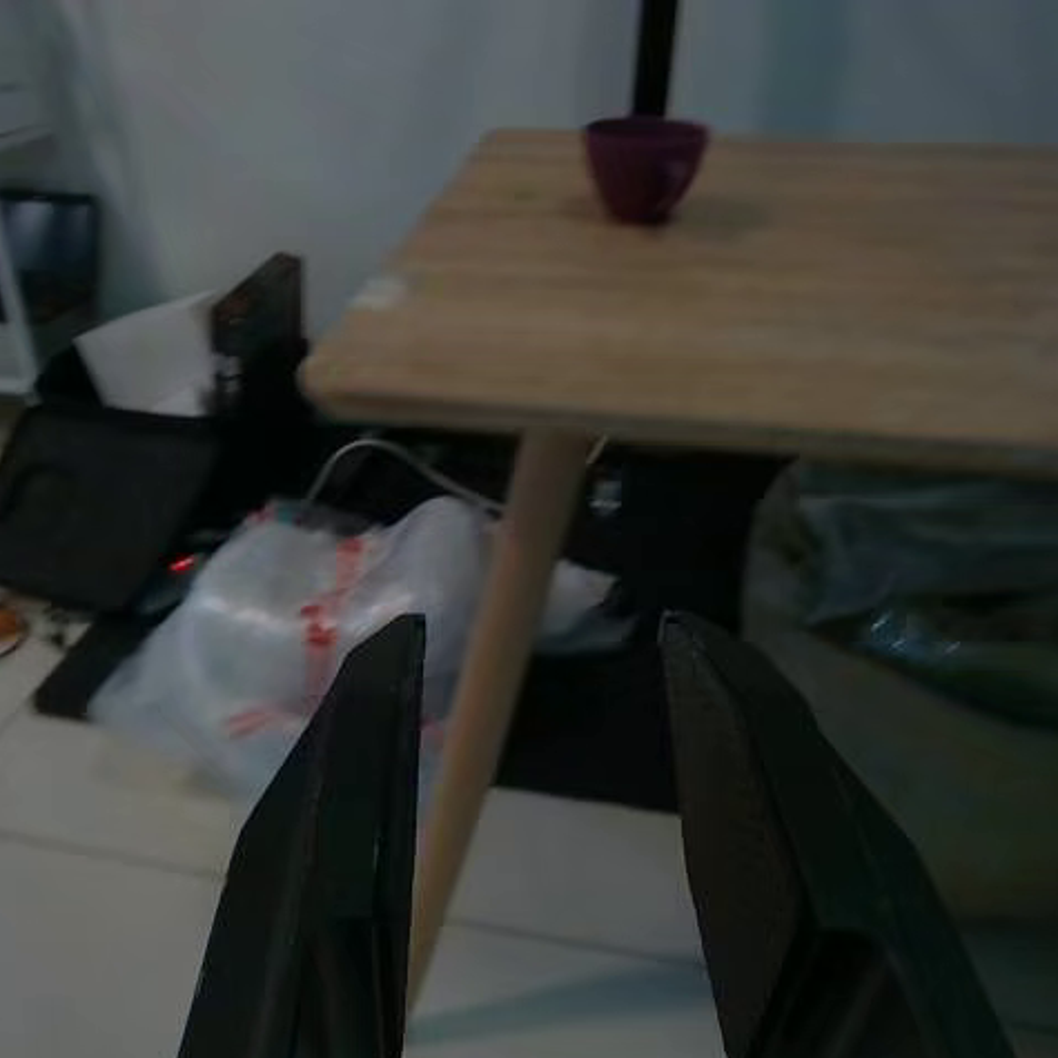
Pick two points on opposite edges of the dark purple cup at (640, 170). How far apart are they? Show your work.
True size ≈ 7.5 cm
Edge pixels: (591, 170), (698, 170)
Apparent size = 698 - 591 = 107 px
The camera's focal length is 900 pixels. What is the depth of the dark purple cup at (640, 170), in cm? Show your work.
Distance from the camera = focal length · true size / apparent size = 900 · 7.5 / 107 = 63.1 cm
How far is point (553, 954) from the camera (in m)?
0.934
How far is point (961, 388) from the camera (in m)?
0.450
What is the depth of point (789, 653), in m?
0.851
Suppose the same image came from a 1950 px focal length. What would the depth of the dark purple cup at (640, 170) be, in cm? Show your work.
Distance from the camera = focal length · true size / apparent size = 1950 · 7.5 / 107 = 136.7 cm
